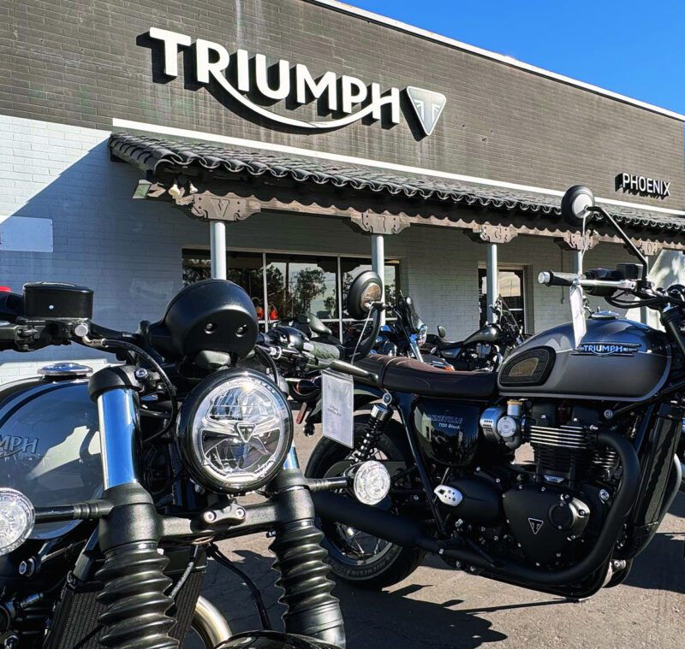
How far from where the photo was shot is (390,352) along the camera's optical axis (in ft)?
21.9

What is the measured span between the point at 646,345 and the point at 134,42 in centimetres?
859

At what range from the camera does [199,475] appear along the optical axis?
47.9 inches

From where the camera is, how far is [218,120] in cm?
976

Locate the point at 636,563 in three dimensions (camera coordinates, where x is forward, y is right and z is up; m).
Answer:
(3.69, 1.65, -1.35)

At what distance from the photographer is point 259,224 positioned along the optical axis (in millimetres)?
10227

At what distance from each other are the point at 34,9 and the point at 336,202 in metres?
4.49

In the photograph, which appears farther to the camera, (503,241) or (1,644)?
(503,241)

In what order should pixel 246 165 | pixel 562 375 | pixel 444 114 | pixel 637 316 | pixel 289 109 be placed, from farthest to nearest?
pixel 637 316
pixel 444 114
pixel 289 109
pixel 246 165
pixel 562 375

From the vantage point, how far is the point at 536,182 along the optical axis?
14.1m

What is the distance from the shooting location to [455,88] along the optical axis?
12.8 metres

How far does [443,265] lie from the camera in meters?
12.5

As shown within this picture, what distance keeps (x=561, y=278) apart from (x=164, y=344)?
1555 mm

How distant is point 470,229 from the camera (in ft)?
34.7

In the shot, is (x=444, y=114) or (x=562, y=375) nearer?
(x=562, y=375)

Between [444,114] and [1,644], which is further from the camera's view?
[444,114]

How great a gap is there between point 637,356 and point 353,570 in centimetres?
181

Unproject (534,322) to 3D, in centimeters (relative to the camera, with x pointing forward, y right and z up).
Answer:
(1413, 414, 4)

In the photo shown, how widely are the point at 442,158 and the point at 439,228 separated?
4.77 ft

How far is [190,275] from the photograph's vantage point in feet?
32.1

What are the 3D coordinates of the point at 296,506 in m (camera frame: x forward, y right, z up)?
(1.43, -0.10, -0.40)

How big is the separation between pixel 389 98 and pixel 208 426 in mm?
11269

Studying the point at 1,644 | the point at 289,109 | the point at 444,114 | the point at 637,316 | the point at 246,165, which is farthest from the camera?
the point at 637,316
